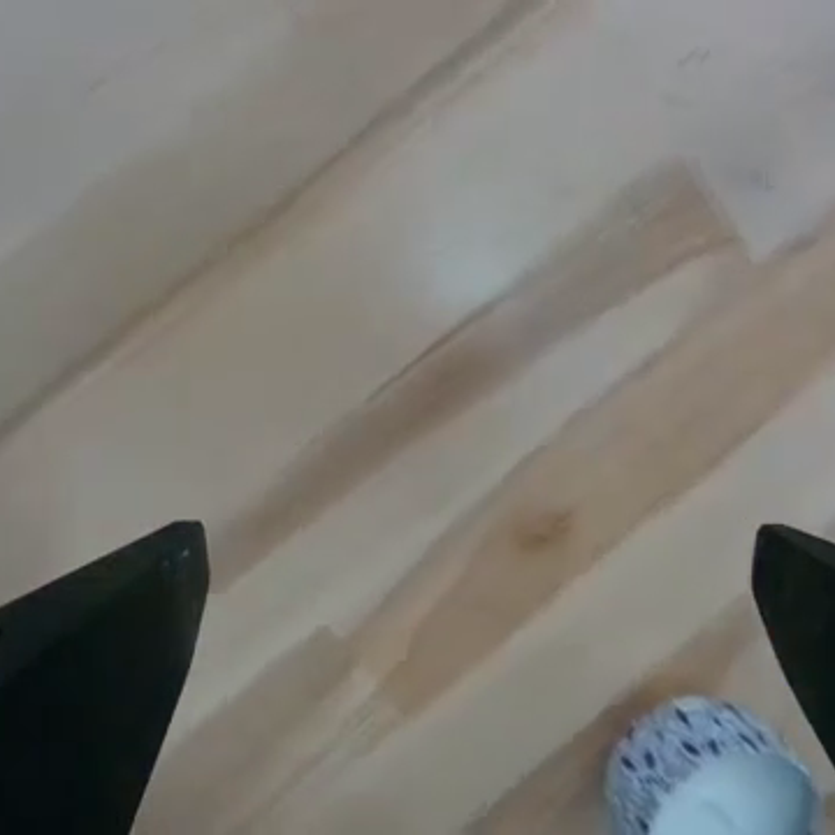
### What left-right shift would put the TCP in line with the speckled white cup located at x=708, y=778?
Maybe 75 millimeters right.

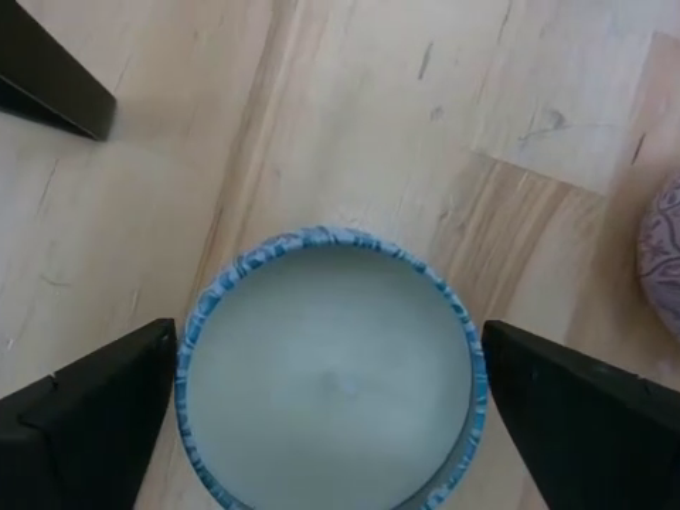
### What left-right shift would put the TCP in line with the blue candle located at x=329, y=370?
Maybe 2 millimeters left.

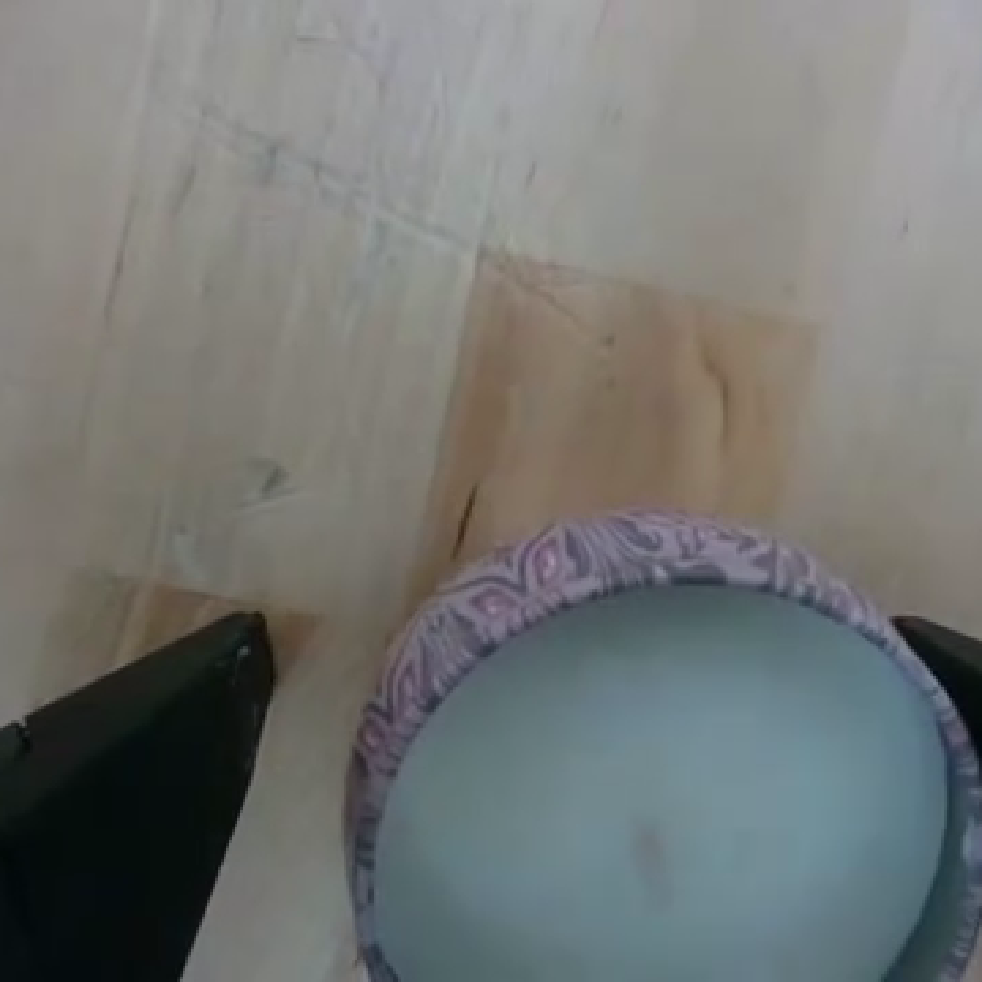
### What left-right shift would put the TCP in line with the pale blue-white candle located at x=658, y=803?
Maybe 5 millimeters right.

